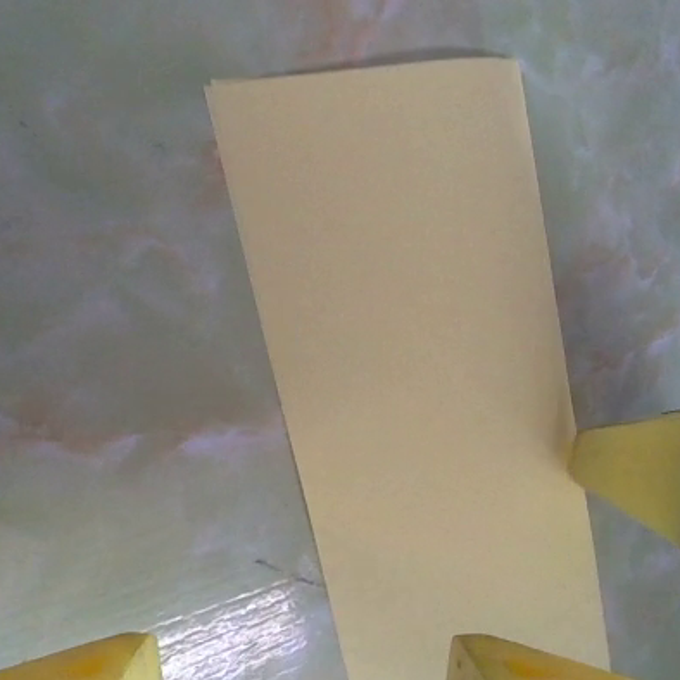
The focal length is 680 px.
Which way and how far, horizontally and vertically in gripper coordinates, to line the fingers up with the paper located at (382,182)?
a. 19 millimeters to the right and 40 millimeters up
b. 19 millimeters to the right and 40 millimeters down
a
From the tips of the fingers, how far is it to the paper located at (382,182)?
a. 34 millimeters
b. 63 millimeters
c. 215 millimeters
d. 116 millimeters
d
